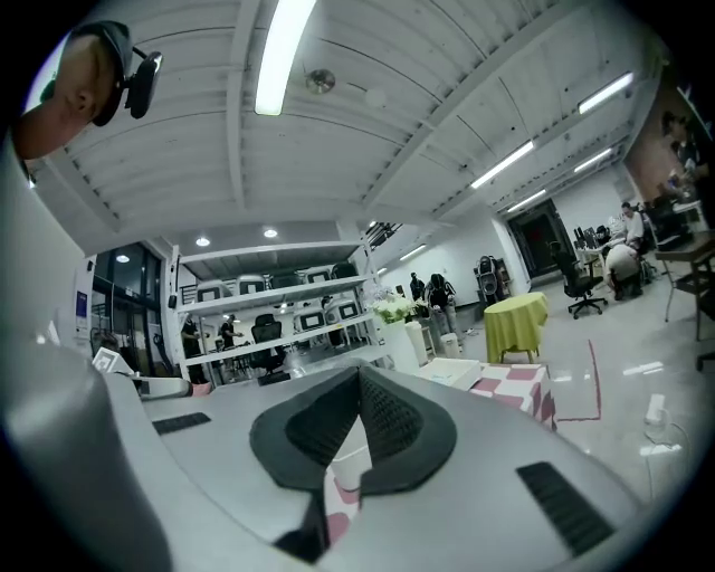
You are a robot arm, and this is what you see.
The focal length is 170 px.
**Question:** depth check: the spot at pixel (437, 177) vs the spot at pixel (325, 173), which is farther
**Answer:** the spot at pixel (437, 177)

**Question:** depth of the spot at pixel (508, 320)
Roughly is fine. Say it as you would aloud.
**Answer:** four feet

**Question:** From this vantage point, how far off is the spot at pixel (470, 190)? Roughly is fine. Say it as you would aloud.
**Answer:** ten feet

